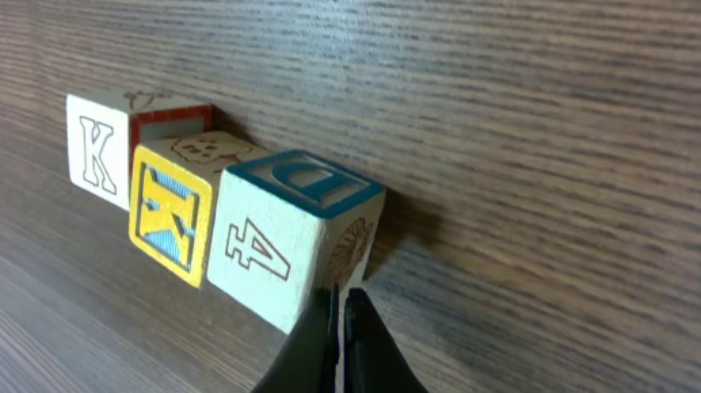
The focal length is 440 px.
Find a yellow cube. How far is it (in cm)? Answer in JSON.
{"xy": [179, 163], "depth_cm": 10.9}
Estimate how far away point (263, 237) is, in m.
0.095
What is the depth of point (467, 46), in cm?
9.6
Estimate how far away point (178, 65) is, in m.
0.144
